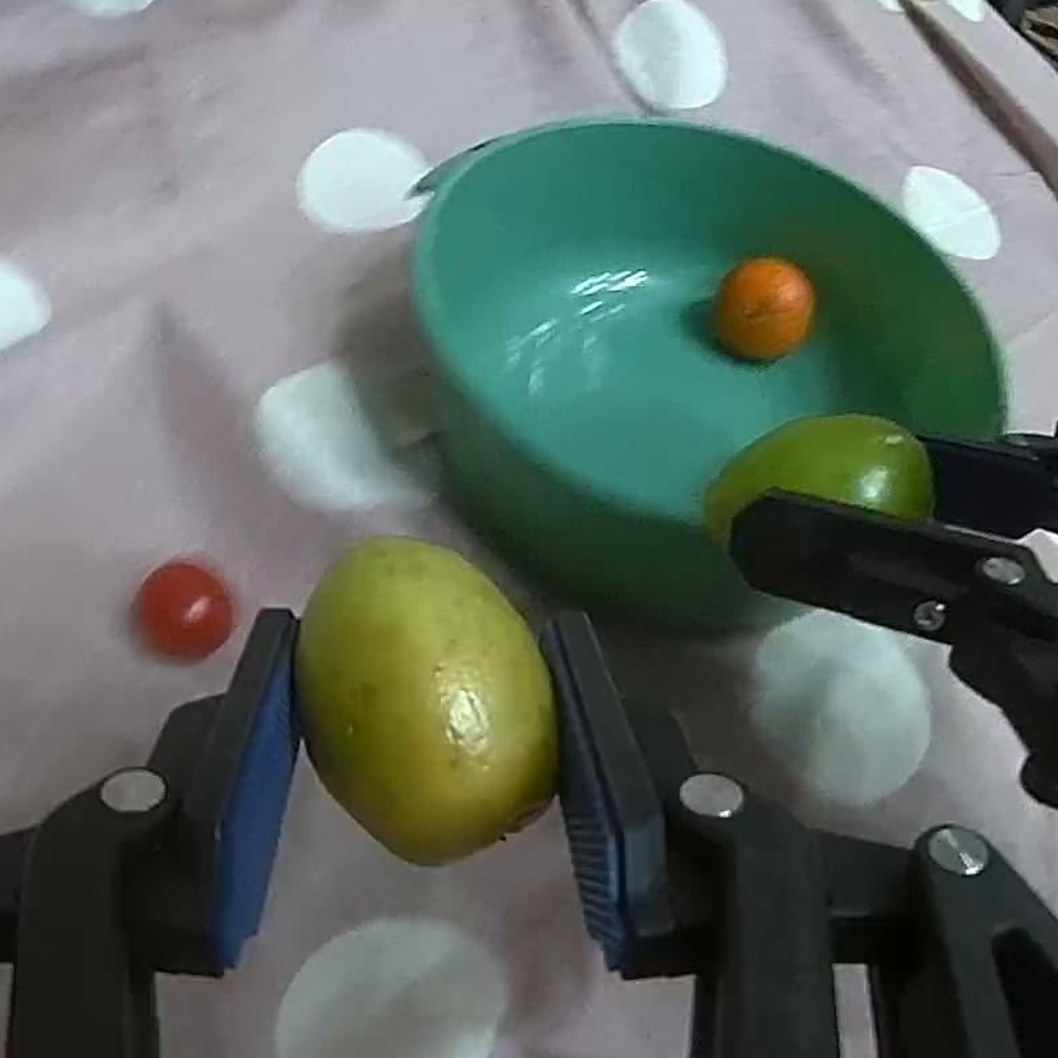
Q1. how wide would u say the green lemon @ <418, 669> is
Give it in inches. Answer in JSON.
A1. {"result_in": 1.3}

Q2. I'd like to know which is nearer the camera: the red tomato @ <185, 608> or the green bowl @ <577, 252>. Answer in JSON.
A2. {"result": "red tomato"}

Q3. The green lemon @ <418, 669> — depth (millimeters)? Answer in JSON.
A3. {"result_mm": 96}

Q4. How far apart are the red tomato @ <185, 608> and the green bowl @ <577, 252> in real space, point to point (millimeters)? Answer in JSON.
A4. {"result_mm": 215}

